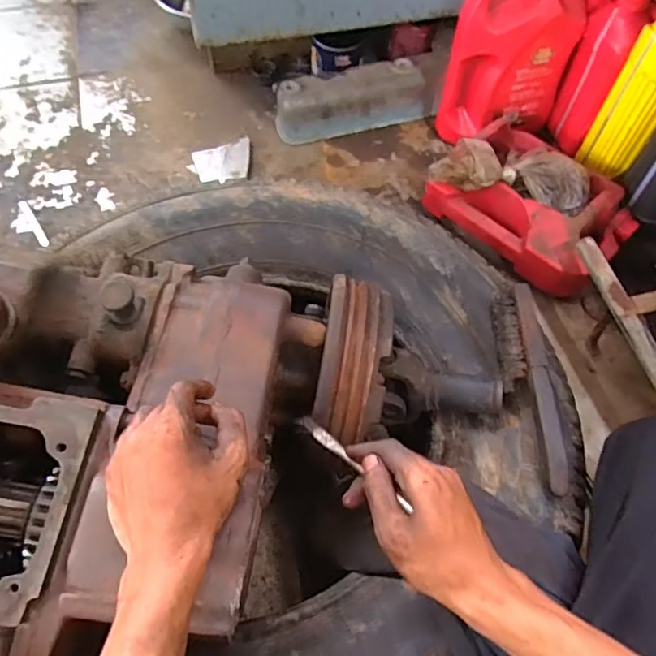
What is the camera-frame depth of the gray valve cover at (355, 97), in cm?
101.5
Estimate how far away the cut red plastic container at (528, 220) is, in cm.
85.0
